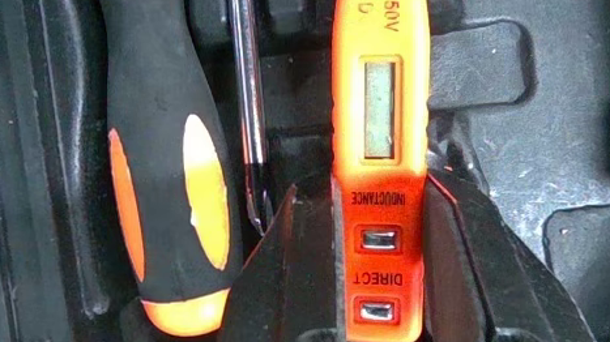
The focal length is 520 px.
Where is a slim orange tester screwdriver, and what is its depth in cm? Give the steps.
Pixel: (380, 94)
Opposite edges: (333, 95), (427, 95)
Span in the image = 427 - 333 = 94 px
Physical span: about 1.6 cm
Distance from the camera = focal length * physical span / span in the image = 520 * 1.6 / 94 = 8.9 cm
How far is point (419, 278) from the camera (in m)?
0.10
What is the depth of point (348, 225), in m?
0.10
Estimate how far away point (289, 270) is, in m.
0.07
